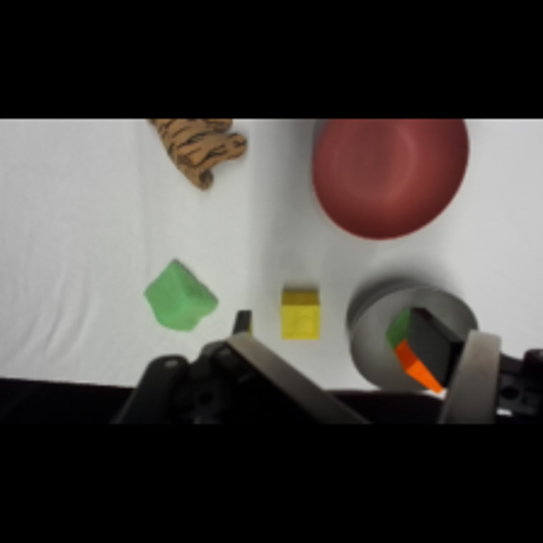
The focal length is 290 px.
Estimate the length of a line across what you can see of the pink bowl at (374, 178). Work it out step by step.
True size ~ 17.3 cm
Opposite edges: (313, 179), (461, 179)
Apparent size = 461 - 313 = 148 px
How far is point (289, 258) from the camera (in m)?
0.446
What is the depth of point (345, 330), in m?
0.487
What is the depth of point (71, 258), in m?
0.463
